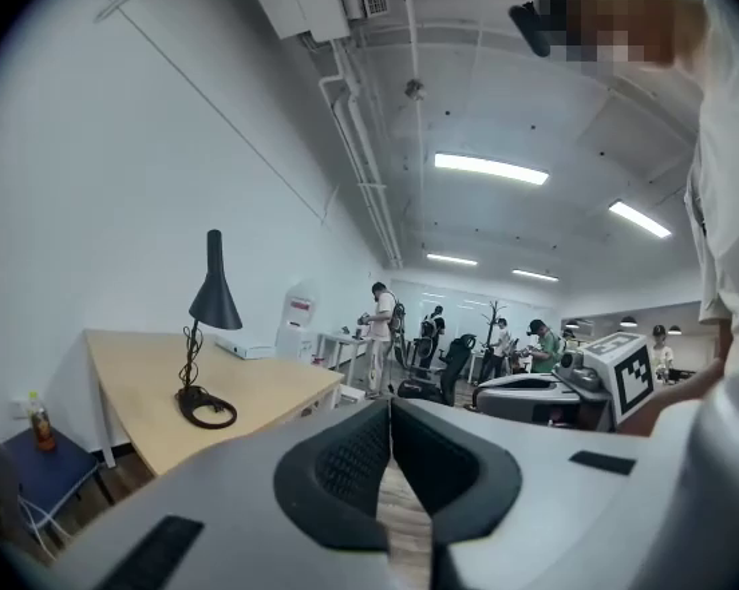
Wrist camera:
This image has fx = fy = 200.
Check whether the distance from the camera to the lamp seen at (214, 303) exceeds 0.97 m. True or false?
False.

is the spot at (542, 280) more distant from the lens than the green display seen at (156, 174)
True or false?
No green display in view, so I can't say.

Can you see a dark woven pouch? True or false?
False.

